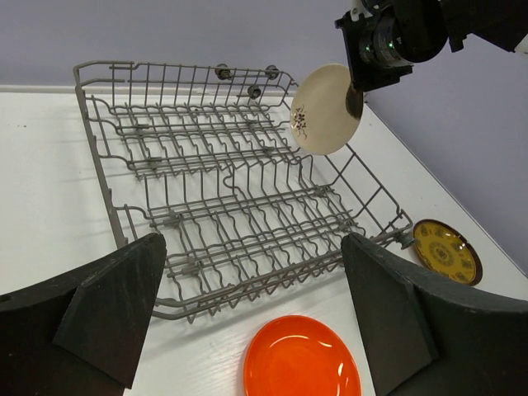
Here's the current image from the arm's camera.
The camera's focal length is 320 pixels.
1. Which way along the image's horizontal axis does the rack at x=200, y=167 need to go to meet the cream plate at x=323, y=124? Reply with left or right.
Right.
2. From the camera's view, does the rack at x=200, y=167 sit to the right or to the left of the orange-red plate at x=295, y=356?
Left.
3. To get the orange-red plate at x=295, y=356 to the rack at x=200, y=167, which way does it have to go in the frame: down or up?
Up.
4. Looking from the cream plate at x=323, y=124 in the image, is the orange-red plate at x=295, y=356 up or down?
Down.
